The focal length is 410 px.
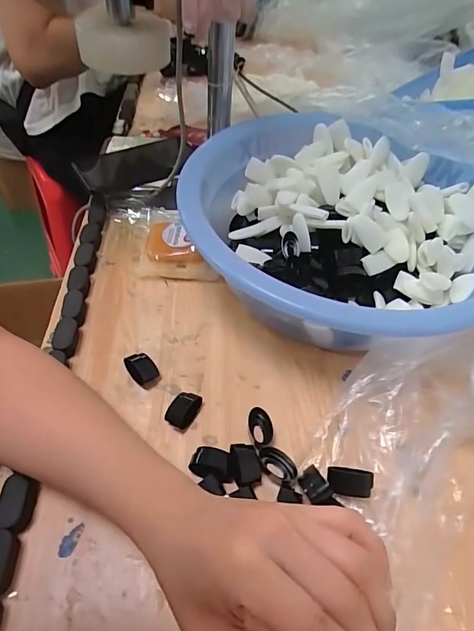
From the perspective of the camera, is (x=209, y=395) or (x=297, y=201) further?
(x=297, y=201)

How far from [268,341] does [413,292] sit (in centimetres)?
15.2

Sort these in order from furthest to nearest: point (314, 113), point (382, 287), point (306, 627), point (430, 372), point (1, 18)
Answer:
1. point (1, 18)
2. point (314, 113)
3. point (382, 287)
4. point (430, 372)
5. point (306, 627)

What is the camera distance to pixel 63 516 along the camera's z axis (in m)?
0.30

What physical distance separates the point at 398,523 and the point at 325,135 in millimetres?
438

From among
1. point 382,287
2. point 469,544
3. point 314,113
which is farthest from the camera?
point 314,113

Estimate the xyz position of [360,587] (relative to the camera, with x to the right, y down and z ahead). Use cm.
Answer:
(5.5, 12.1, 18.2)

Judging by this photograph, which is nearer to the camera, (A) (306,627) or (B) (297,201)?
(A) (306,627)

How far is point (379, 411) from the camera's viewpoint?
1.164 ft

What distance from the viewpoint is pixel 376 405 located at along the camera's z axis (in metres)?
0.35

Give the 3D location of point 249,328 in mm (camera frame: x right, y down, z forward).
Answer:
(13, 14, 426)

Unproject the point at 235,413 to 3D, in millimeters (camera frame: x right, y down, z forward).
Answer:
(-1, 87, 364)

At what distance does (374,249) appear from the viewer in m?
0.45

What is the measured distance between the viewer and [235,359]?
402 millimetres

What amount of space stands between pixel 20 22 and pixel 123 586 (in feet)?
2.37

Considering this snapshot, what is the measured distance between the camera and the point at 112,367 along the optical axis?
1.280ft

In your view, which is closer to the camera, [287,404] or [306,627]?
[306,627]

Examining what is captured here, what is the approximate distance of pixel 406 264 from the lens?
0.43m

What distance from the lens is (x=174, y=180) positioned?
542 mm

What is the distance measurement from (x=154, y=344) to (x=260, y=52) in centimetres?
92.5

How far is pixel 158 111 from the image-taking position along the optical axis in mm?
811

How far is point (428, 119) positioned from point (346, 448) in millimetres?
396

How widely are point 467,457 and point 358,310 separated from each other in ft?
0.55
